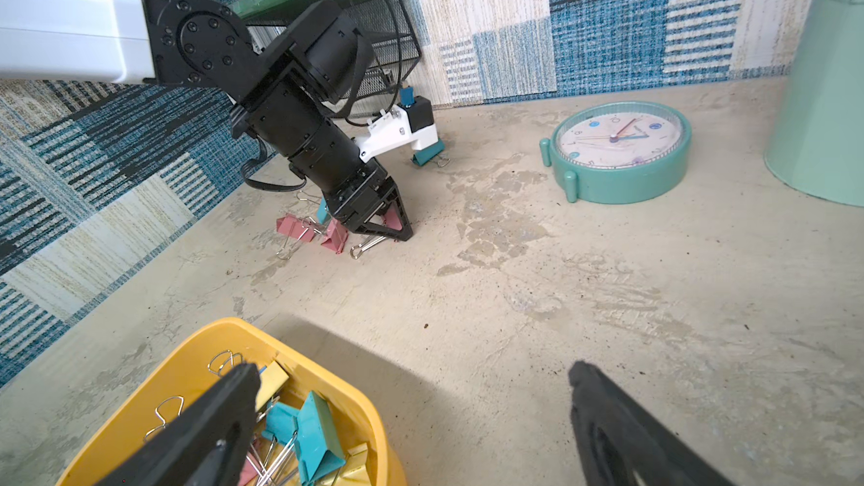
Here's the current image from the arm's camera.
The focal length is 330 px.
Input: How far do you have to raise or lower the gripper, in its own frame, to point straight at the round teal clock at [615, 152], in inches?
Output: You'd move 0.9 in down.
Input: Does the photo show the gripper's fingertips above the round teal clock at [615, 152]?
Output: No.
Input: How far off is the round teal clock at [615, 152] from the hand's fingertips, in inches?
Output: 12.8 in away.
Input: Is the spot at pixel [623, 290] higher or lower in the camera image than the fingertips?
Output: The spot at pixel [623, 290] is higher in the camera image.
